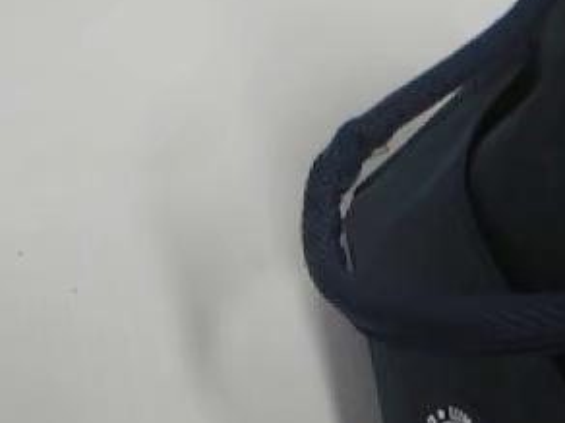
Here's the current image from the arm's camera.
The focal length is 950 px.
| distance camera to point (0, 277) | 35.5 centimeters |
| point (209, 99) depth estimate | 40.9 centimeters |
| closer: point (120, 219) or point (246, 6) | point (120, 219) |
